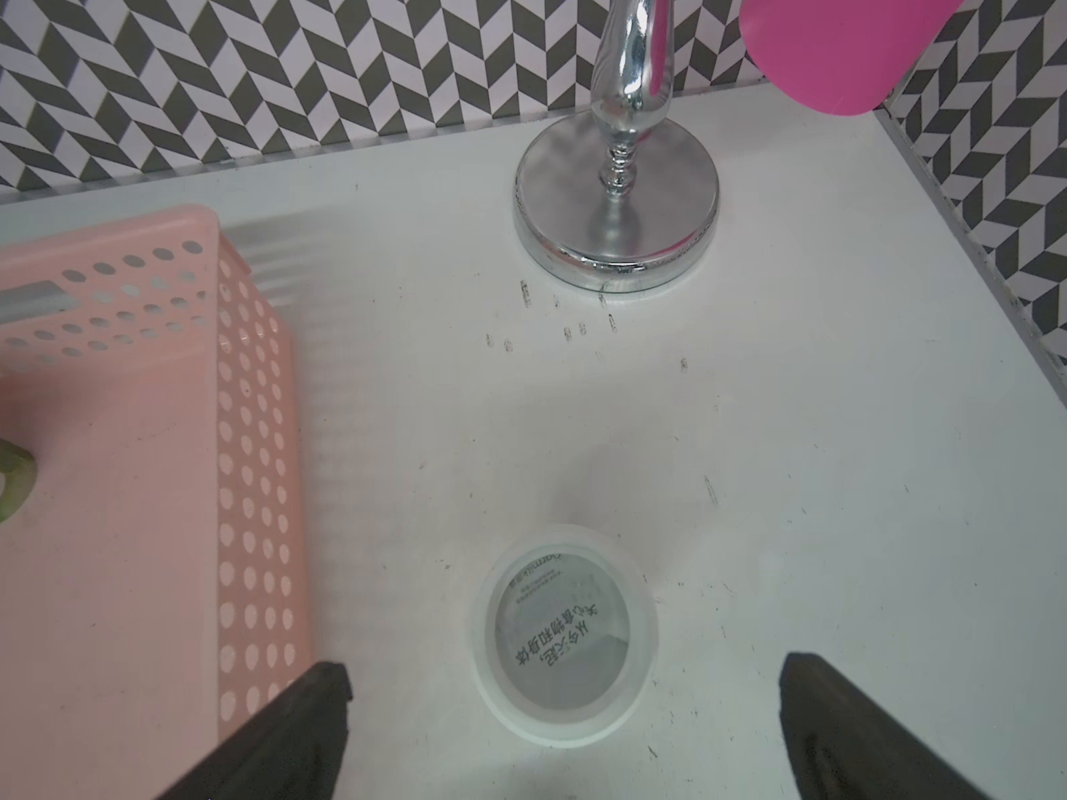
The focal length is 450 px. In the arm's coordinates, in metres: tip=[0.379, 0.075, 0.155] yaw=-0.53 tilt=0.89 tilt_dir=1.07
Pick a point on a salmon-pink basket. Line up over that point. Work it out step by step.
Salmon-pink basket: pixel (78, 640)
Going straight down, the gripper lands at: (553, 659)
Gap right in the image ≈ -0.243 m
Gap up in the image ≈ 0.003 m
Image right, in the arm's axes = (cos(yaw), sin(yaw)) = (cos(-0.53), sin(-0.53)) = (0.863, -0.506)
Image up, in the arm's axes = (-sin(yaw), cos(yaw)) = (0.506, 0.863)
Move = gap right × image right + gap up × image up = -0.243 × (0.863, -0.506) + 0.003 × (0.506, 0.863) = (-0.208, 0.126) m
Goal = tip + move = (0.379, 0.075) + (-0.208, 0.126) = (0.171, 0.201) m
Distance to move = √((-0.208)² + 0.126²) = 0.243 m
Lined up before the move (within 0.02 m)? 0.243 ≥ 0.02, so no
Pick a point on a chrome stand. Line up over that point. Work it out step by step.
Chrome stand: pixel (616, 176)
Going straight down, the gripper lands at: (553, 659)
Gap right in the image ≈ 0.046 m
Gap up in the image ≈ 0.280 m
Image right, in the arm's axes = (cos(yaw), sin(yaw)) = (cos(-0.53), sin(-0.53)) = (0.863, -0.506)
Image up, in the arm's axes = (-sin(yaw), cos(yaw)) = (0.506, 0.863)
Move = gap right × image right + gap up × image up = 0.046 × (0.863, -0.506) + 0.280 × (0.506, 0.863) = (0.181, 0.218) m
Goal = tip + move = (0.379, 0.075) + (0.181, 0.218) = (0.560, 0.293) m
Distance to move = √(0.181² + 0.218²) = 0.283 m
Lined up before the move (within 0.02 m)? 0.283 ≥ 0.02, so no
